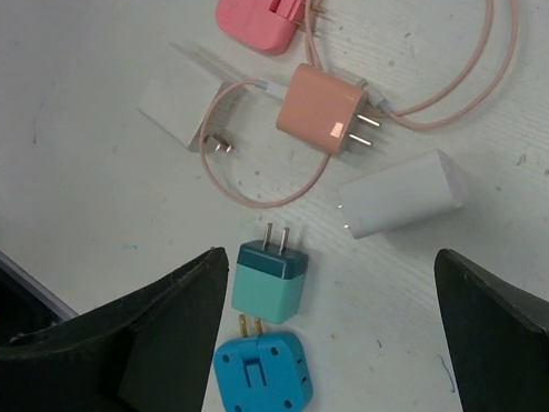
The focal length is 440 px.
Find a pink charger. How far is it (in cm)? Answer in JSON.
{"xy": [260, 7], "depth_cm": 28.2}
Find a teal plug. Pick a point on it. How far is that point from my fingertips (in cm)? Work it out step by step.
Where the fingertips would meet: pixel (330, 260), depth ≈ 14.9 cm
Teal plug: pixel (270, 275), depth ≈ 27.4 cm
Ahead = object depth - fingertip depth = 27.4 - 14.9 = 12.5 cm
Right of the fingertips ≈ -3.9 cm
Down from the fingertips ≈ 2.5 cm
Total distance = √(ahead² + right² + down²) = √(12.5² + (-3.9)² + 2.5²) = 13.3 cm
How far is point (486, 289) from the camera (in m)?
0.10
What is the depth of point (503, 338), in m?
0.09
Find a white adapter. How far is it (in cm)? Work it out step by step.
Position in the image: (403, 194)
Opposite edges: (390, 167), (410, 223)
Size in pixels = √((410 - 390)² + (223 - 167)²) = 59 px
Actual size ≈ 3.0 cm
Depth = focal length · actual size / size in pixels = 440 · 3.0 / 59 = 22.4 cm
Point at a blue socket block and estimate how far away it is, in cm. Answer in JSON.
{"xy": [262, 373], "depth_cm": 29.3}
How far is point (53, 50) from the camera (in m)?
0.37
